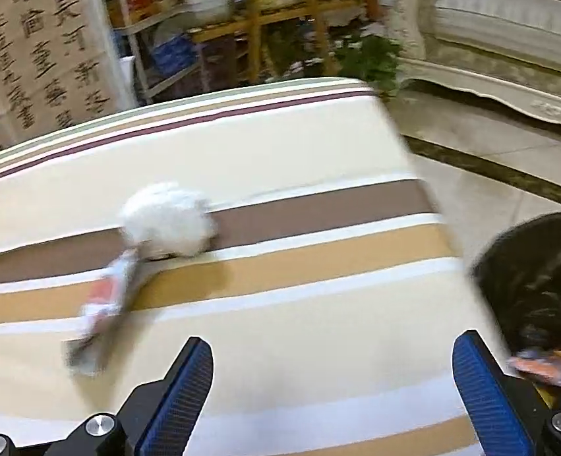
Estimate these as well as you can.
camera-to-point (255, 374) distance = 154 mm
point (455, 40) observed depth = 1285 mm
measured depth of point (295, 417) = 138 mm
point (201, 116) depth from viewpoint = 331 mm
range to point (531, 24) = 1055 mm
distance between point (201, 116) and point (531, 24) = 1306 mm
measured depth of point (358, 153) = 253 mm
range to point (206, 193) = 247 mm
